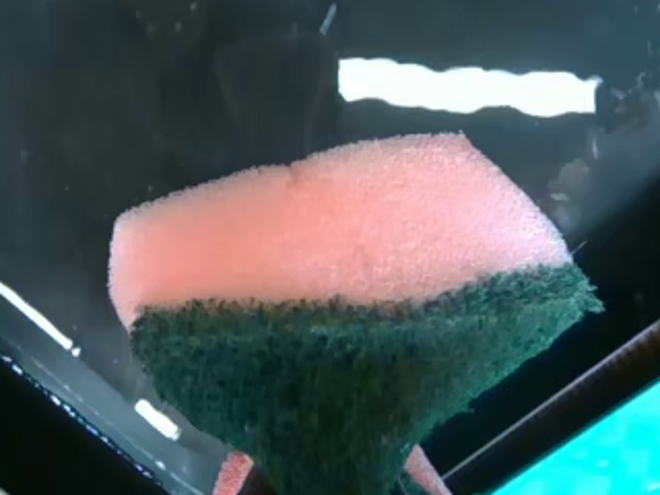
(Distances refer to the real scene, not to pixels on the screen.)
distance point 120,15 to point 9,355: 4.3 inches
point 44,345 observed depth: 8.1 inches
Euclidean point 44,345–point 357,25: 5.3 inches
direct distance point 446,124–point 19,300: 5.4 inches
